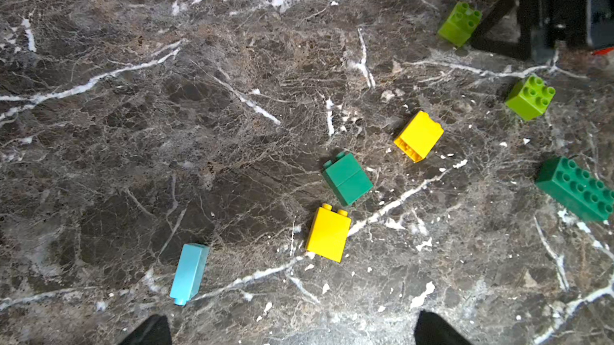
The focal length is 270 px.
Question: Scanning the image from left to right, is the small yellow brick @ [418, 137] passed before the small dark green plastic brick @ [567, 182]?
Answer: Yes

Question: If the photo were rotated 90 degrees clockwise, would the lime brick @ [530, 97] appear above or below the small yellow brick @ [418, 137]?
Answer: Below

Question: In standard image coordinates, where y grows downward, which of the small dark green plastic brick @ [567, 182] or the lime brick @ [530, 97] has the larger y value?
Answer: The small dark green plastic brick

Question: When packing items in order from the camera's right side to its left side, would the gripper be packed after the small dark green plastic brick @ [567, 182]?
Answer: Yes

